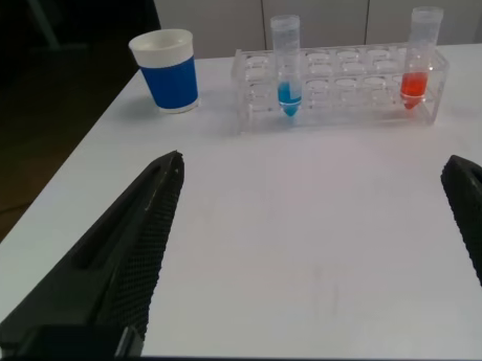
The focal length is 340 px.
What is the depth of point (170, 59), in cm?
40.8
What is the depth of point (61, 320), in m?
0.063
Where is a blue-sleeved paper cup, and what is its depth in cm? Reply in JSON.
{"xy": [174, 76], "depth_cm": 42.5}
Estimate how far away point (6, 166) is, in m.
1.690
